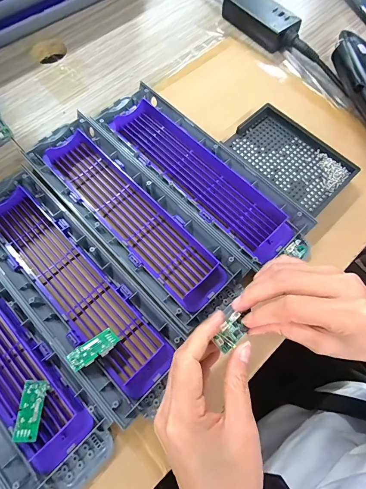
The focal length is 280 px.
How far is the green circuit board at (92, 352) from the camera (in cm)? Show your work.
Opposite edges: (69, 365), (116, 335)
Physical span ≈ 4.8 cm
Apparent span = √((116 - 69)² + (365 - 335)²) = 56 px
Distance from the camera = focal length · physical span / apparent span = 280 · 4.8 / 56 = 24.0 cm
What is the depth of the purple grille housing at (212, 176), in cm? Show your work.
Opposite edges: (135, 94), (301, 257)
Physical span ≈ 26.5 cm
Apparent span = √((301 - 135)² + (257 - 94)²) = 233 px
Distance from the camera = focal length · physical span / apparent span = 280 · 26.5 / 233 = 31.8 cm
